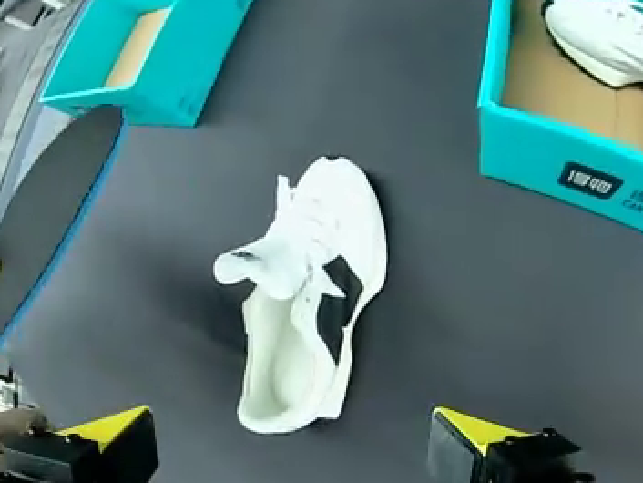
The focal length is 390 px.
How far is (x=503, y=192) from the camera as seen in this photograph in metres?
0.376

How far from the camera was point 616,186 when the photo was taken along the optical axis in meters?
0.261

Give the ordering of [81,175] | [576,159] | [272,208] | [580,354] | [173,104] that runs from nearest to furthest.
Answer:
[81,175] → [576,159] → [580,354] → [272,208] → [173,104]

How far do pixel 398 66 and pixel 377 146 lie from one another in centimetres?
11.8

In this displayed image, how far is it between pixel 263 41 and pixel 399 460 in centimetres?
61.1

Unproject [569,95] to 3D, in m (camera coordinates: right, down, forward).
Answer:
(0.288, -0.174, 0.355)

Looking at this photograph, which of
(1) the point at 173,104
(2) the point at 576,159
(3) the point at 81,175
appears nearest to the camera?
(3) the point at 81,175

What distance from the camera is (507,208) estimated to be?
372 mm

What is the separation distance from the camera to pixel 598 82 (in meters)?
0.341

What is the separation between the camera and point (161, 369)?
50.5cm

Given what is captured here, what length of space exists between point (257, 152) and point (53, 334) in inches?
22.84

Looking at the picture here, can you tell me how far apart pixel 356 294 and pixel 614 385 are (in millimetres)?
299

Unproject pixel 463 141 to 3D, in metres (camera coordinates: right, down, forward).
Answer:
(0.160, -0.115, 0.402)

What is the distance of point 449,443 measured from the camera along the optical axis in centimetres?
9.7

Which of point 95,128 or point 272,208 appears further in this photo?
point 272,208

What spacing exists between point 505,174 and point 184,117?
45.1 cm

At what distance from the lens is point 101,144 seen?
7.28 inches

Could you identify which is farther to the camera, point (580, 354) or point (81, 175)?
point (580, 354)

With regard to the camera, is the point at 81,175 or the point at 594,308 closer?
the point at 81,175

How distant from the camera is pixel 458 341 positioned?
1.199 ft

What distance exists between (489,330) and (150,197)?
0.524m

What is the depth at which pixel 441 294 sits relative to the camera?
0.382m

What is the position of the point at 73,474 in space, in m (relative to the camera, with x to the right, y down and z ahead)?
(-0.048, 0.045, 0.053)
